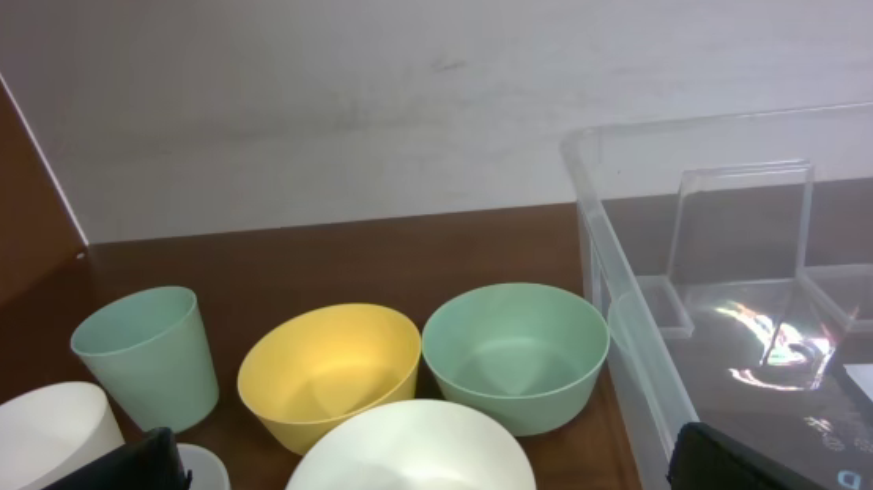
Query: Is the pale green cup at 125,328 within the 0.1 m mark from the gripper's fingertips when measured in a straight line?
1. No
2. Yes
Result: 1.
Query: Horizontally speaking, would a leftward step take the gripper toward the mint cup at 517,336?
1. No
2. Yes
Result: 1.
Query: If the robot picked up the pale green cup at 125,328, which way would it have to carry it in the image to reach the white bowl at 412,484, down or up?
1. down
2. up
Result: 1.
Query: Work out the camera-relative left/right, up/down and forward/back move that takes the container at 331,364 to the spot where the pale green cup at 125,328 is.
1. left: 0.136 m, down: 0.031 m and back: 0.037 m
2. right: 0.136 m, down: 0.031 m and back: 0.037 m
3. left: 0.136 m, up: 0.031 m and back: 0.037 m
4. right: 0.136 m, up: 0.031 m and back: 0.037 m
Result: 3.
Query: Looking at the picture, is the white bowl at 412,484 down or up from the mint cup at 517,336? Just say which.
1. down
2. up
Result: 1.
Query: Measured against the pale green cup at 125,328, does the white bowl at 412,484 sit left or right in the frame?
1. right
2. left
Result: 1.
